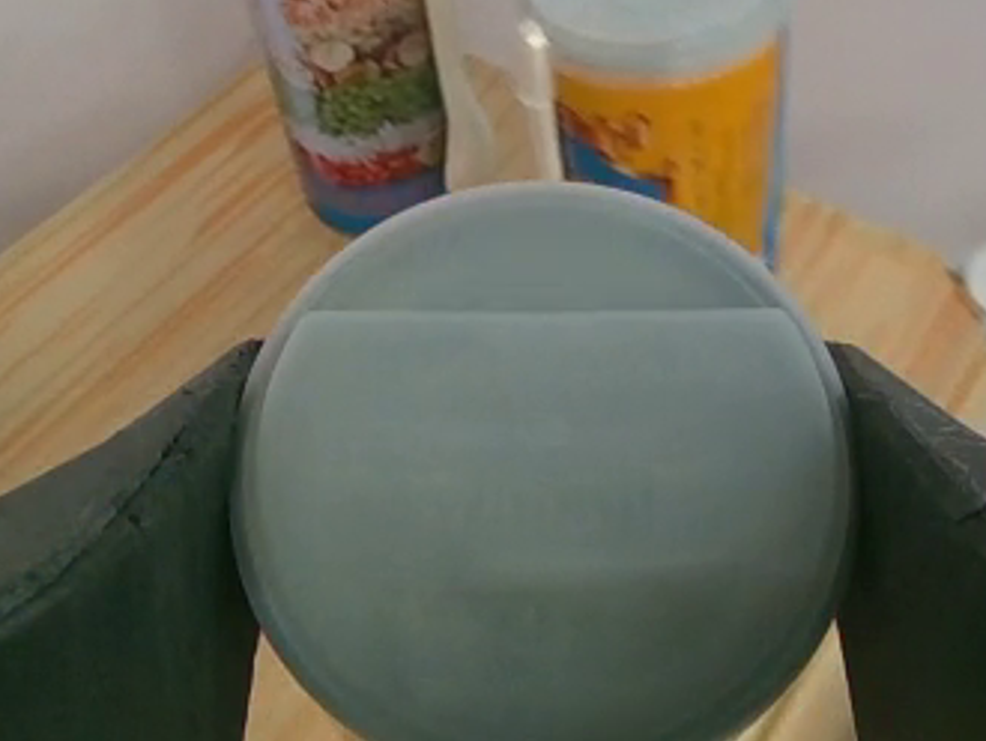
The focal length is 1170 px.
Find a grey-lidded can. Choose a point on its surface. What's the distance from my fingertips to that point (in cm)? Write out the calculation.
Where the fingertips would meet: at (550, 374), depth ≈ 14.9 cm
Grey-lidded can: at (545, 542), depth ≈ 11.3 cm
Ahead = object depth - fingertip depth = 11.3 - 14.9 = -3.6 cm
Right of the fingertips ≈ 0.0 cm
Down from the fingertips ≈ 1.2 cm
Distance = sqrt(ahead^2 + right^2 + down^2) = sqrt((-3.6)^2 + 0.0^2 + 1.2^2) = 3.8 cm
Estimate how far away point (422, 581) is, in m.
0.11
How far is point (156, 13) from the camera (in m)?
0.50
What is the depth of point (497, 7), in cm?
55.2
